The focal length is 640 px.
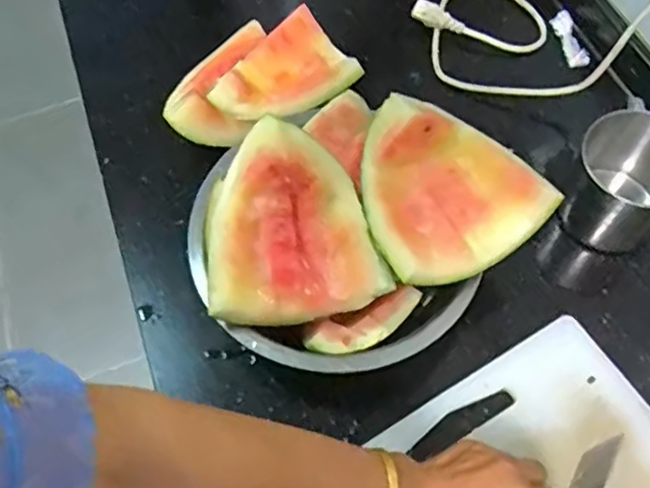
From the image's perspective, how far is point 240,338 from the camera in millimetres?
537

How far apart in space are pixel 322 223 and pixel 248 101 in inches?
7.02

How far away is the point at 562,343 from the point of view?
577 millimetres

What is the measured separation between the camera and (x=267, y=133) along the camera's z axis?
550 millimetres

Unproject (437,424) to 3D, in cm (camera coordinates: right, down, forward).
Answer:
(9.9, 15.9, 56.5)

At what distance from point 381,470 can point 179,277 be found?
0.308 m

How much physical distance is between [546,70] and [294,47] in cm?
29.7

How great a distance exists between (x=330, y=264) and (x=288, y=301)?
0.047m

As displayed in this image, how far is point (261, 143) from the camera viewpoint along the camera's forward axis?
547 millimetres

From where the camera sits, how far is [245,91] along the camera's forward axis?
660mm

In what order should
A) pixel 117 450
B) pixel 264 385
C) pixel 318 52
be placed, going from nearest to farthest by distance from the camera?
pixel 117 450 < pixel 264 385 < pixel 318 52

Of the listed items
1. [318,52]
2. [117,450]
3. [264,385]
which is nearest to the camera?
[117,450]

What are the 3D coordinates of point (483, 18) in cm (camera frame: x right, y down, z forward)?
(19.5, -27.9, 79.0)

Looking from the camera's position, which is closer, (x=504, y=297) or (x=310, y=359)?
(x=310, y=359)

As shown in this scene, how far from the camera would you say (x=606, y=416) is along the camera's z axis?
546 millimetres

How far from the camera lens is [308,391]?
640mm

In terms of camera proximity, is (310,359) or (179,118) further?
(179,118)

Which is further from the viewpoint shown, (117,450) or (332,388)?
(332,388)

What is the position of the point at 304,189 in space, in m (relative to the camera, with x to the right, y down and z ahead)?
(-0.017, -0.047, 0.554)

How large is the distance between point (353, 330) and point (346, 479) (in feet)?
0.530

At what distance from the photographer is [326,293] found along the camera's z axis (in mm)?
535

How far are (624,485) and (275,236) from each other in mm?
354

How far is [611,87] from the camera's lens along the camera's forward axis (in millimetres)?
675
